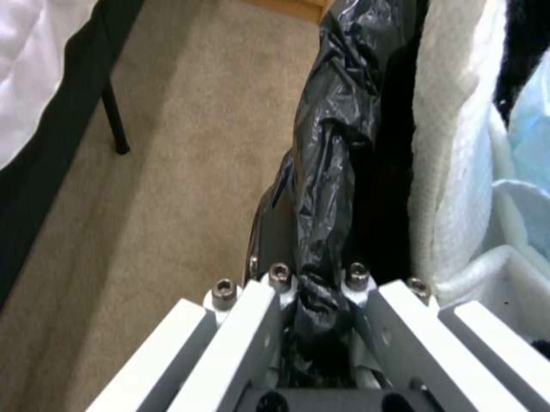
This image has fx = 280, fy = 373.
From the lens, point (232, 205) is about 25.5 inches away.
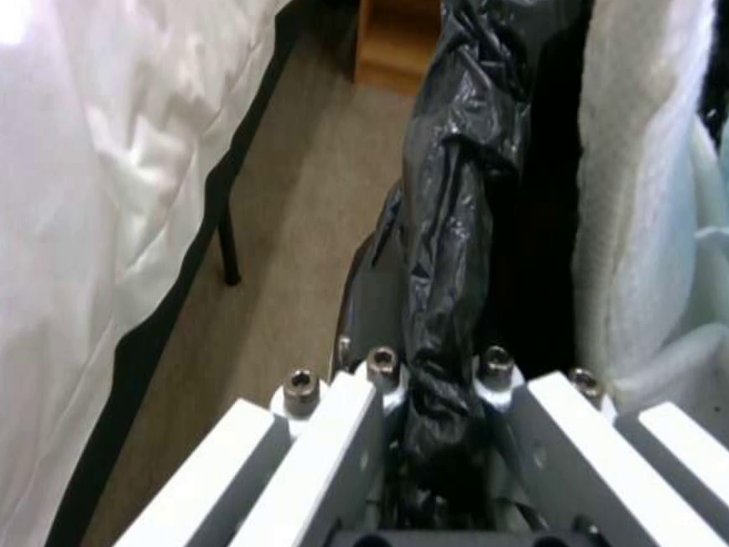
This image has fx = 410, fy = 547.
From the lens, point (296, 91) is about 42.4 inches away.
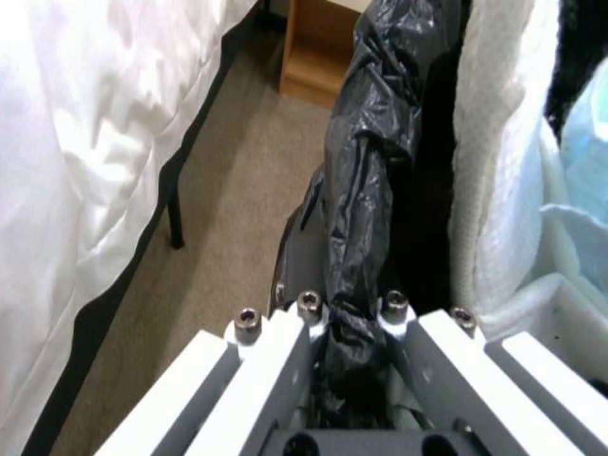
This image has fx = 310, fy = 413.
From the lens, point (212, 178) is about 32.7 inches away.
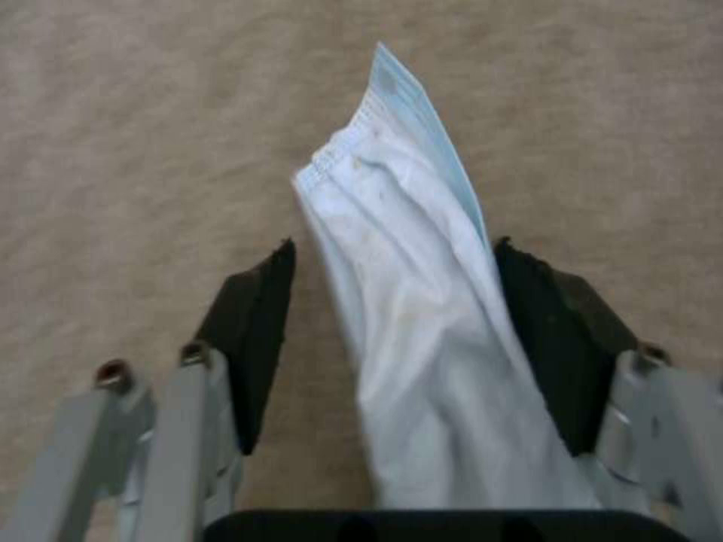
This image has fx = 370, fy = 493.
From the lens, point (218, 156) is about 6.0 inches away.
